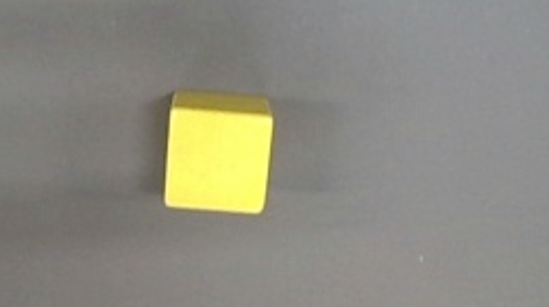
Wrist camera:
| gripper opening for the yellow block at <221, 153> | 5.1 cm. |
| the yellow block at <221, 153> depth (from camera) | 41.3 cm. |
